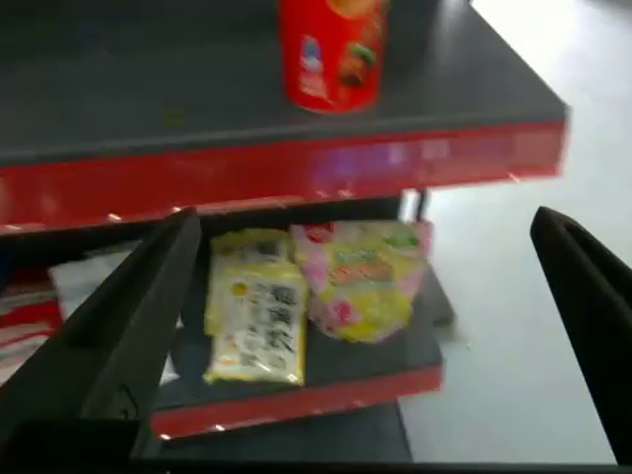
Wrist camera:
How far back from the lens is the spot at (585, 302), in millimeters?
97 millimeters
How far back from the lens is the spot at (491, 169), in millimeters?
271 millimeters
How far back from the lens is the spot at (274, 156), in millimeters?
261 millimeters
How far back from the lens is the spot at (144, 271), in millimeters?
99 millimeters
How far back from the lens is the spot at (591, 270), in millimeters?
96 millimeters
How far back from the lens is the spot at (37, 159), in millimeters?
259 millimeters
